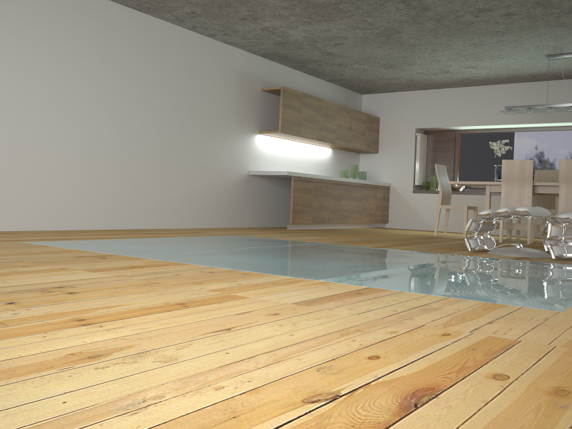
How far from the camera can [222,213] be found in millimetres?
7994

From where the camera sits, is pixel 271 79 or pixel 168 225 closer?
pixel 168 225

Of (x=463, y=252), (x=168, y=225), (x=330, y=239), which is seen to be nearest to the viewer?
(x=463, y=252)

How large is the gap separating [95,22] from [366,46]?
11.2 feet

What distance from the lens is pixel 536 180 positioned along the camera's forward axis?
8.74 m

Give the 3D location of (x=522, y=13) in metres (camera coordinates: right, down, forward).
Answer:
(2.46, -2.09, 6.16)

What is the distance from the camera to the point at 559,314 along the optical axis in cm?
223

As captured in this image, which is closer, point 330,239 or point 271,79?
point 330,239

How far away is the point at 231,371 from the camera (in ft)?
4.31

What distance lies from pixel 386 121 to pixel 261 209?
344 cm

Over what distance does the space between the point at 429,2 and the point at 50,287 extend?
4920mm

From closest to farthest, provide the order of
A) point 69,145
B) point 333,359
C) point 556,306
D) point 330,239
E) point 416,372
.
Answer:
point 416,372 → point 333,359 → point 556,306 → point 69,145 → point 330,239

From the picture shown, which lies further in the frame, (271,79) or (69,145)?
(271,79)

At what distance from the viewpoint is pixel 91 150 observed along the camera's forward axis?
625 cm

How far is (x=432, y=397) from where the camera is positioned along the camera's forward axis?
1.19 m

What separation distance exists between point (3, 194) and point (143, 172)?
1.68 m

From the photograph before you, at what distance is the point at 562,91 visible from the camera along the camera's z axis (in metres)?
9.10

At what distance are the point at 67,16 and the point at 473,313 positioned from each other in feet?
17.2

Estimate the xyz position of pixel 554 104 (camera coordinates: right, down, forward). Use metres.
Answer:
(3.49, -1.43, 7.71)

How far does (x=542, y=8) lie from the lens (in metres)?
5.96

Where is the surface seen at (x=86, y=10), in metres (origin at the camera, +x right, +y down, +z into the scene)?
(-2.05, -2.10, 6.10)

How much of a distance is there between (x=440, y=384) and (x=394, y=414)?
9.4 inches

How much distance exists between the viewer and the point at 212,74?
7697 millimetres
